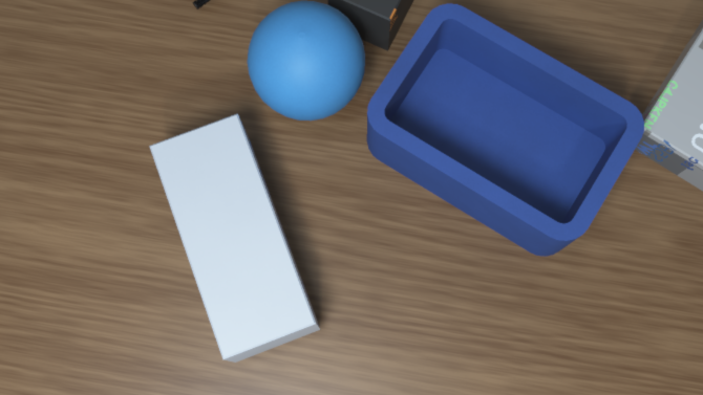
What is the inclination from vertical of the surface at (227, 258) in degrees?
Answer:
90
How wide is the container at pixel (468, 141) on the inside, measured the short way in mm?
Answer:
59
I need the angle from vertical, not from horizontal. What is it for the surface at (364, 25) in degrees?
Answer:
0
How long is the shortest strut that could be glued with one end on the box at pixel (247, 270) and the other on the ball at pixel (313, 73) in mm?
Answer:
14
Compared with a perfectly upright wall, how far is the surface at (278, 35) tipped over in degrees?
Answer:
67
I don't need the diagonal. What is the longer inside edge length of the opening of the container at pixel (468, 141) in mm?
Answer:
98
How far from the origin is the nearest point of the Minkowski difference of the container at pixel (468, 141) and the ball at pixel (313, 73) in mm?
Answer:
11
